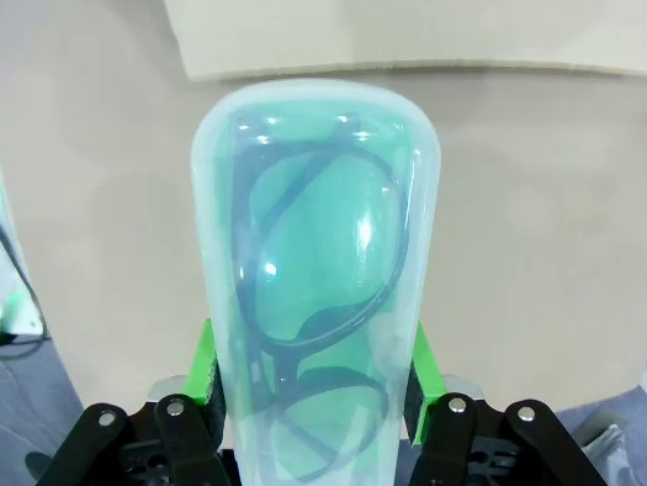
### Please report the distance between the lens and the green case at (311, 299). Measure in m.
Somewhere near 0.117 m.

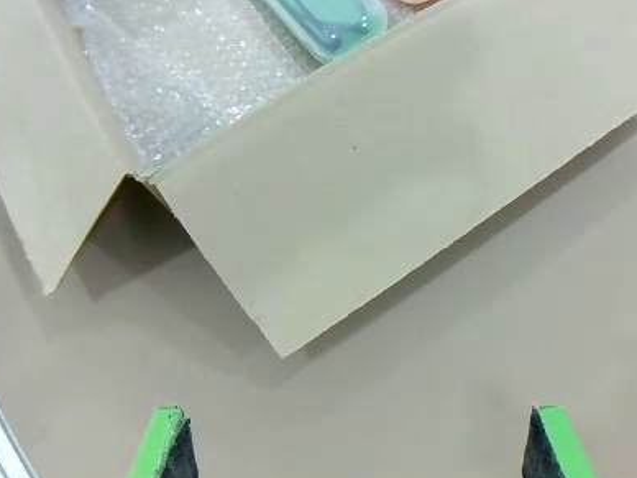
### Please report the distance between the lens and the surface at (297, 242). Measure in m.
Somewhere near 0.334 m.

